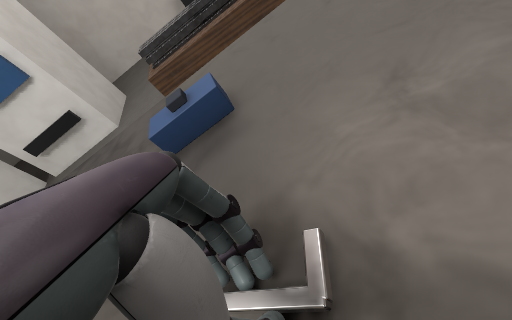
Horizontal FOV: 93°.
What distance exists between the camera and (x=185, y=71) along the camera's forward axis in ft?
8.366

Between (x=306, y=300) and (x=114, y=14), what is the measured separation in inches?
283.18

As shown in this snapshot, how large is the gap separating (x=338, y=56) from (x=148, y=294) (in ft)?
1.002

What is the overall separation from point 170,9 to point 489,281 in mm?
7118

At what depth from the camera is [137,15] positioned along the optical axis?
570.0cm

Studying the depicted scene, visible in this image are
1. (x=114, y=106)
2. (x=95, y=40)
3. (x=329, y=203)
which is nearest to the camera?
(x=329, y=203)

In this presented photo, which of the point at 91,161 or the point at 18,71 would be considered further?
the point at 18,71

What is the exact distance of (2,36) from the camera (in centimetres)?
275.7

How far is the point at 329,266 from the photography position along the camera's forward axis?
6.30 inches

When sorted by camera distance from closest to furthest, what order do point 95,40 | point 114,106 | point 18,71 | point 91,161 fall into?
point 91,161
point 18,71
point 114,106
point 95,40

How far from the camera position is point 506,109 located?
160 mm

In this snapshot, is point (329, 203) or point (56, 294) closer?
point (56, 294)

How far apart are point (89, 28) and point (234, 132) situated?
7.140 metres

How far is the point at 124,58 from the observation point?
612.8 cm

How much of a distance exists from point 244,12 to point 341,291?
2.724m

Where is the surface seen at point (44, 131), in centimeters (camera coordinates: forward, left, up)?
(334.8, 291.5, 39.3)

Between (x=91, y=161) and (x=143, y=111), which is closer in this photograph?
(x=91, y=161)

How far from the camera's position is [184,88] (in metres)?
0.517

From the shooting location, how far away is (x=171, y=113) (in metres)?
0.344

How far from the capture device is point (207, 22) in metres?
2.519

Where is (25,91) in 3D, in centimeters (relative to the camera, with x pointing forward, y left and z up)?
(308.7, 292.9, 87.0)

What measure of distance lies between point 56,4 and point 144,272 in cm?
742.2

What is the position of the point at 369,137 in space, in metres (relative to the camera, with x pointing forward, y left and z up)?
(0.203, -0.095, 0.019)
